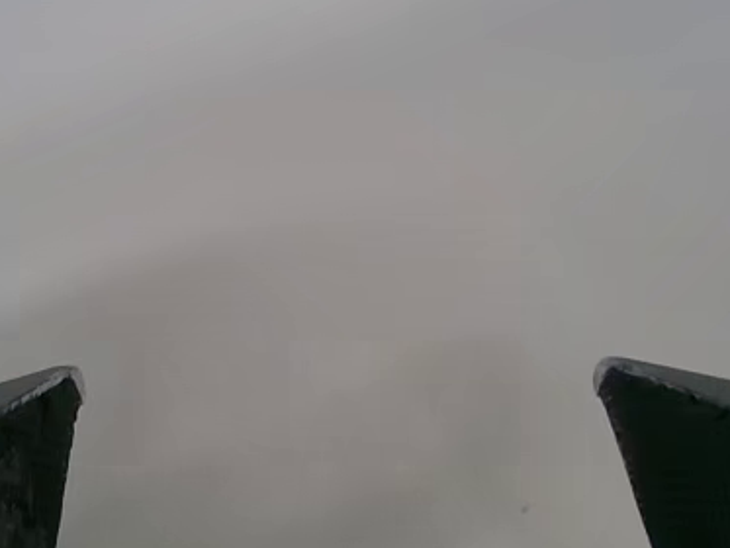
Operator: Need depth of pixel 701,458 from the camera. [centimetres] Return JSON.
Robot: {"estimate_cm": 8.3}
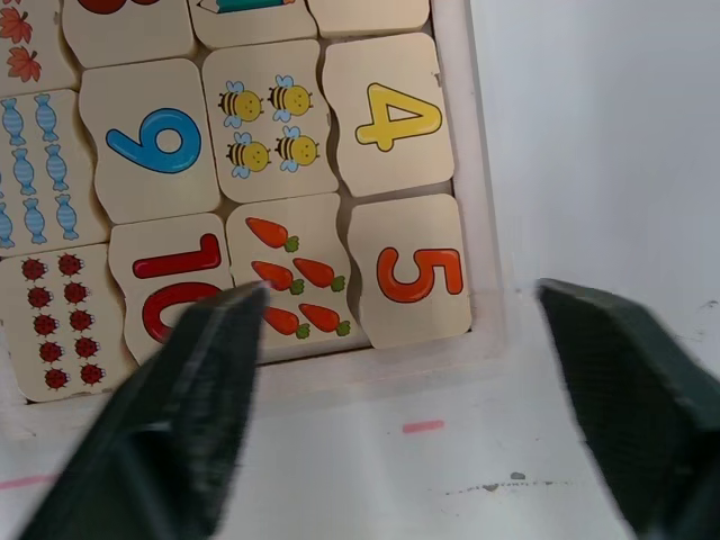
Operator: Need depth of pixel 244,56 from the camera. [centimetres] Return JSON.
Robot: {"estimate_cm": 10.0}
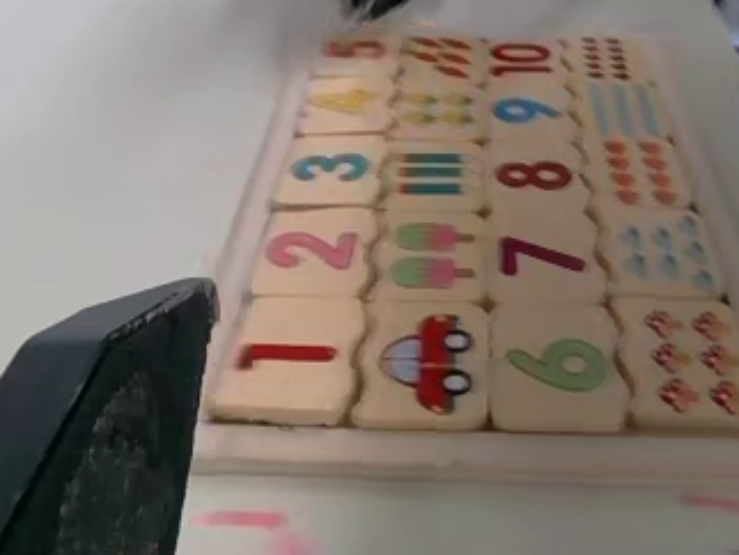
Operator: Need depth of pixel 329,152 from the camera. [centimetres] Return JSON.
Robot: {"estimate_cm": 26.5}
